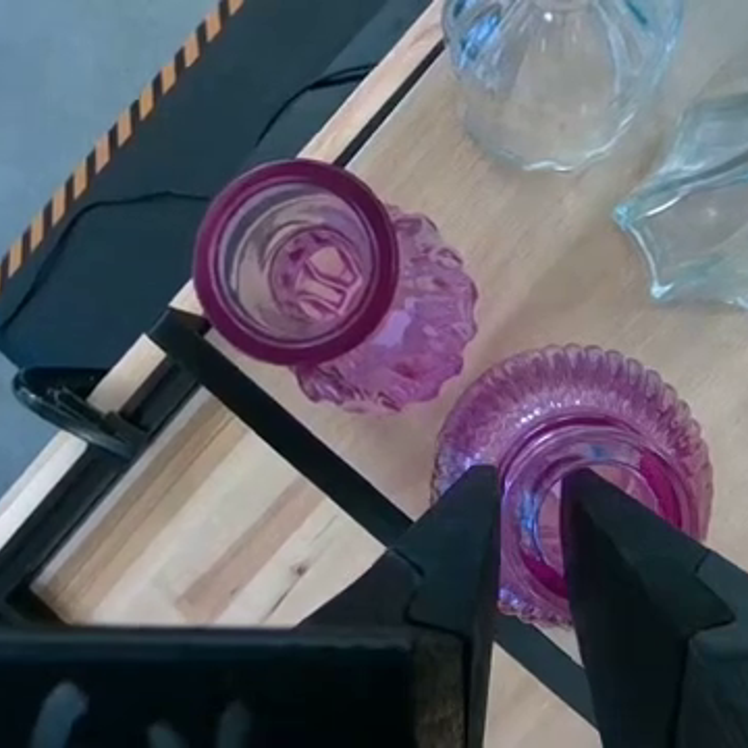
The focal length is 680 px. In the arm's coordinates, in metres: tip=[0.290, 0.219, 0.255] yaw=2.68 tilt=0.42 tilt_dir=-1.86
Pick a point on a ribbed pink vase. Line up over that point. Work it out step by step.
Ribbed pink vase: at (570, 408)
Where the gripper would land: (538, 496)
Gap right in the picture ≈ 0.005 m
Gap up in the picture ≈ 0.015 m
Picture right, in the arm's axes = (cos(yaw), sin(yaw)) = (cos(2.68), sin(2.68)) = (-0.895, 0.445)
Picture up, in the arm's axes = (-sin(yaw), cos(yaw)) = (-0.445, -0.895)
Move = gap right × picture right + gap up × picture up = 0.005 × (-0.895, 0.445) + 0.015 × (-0.445, -0.895) = (-0.011, -0.011) m
Goal = tip + move = (0.290, 0.219) + (-0.011, -0.011) = (0.279, 0.208) m
Length of the move = √((-0.011)² + (-0.011)²) = 0.016 m
Already lined up (within 0.02 m)? 0.016 < 0.02, so yes
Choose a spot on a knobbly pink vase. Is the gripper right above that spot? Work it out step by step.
Knobbly pink vase: at (335, 289)
Where the gripper would land: (538, 496)
Gap right in the picture ≈ -0.036 m
Gap up in the picture ≈ 0.036 m
Picture right, in the arm's axes = (cos(yaw), sin(yaw)) = (cos(2.68), sin(2.68)) = (-0.895, 0.445)
Picture up, in the arm's axes = (-sin(yaw), cos(yaw)) = (-0.445, -0.895)
Move = gap right × picture right + gap up × picture up = -0.036 × (-0.895, 0.445) + 0.036 × (-0.445, -0.895) = (0.016, -0.048) m
Goal = tip + move = (0.290, 0.219) + (0.016, -0.048) = (0.306, 0.171) m
Length of the move = √(0.016² + (-0.048)²) = 0.051 m
Lined up (within 0.02 m)? 0.051 ≥ 0.02, so no
